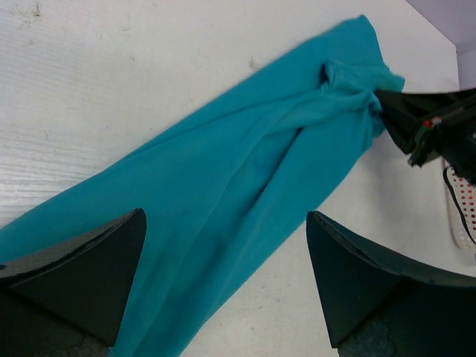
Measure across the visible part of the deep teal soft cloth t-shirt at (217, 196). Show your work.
Actual span ≈ 15.1 cm
Endpoints: (175, 126), (259, 264)
Span in the image = √((259 − 175)² + (264 − 126)²) = 162 px
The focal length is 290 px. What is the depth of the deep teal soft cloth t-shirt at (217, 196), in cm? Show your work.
Depth = focal length × actual span / span in the image = 290 × 15.1 / 162 = 27.0 cm
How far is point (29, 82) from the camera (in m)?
0.19
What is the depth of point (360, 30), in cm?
41.6
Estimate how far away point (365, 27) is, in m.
0.43
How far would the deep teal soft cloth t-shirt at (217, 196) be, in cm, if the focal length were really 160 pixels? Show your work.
Depth = focal length × actual span / span in the image = 160 × 15.1 / 162 = 14.9 cm
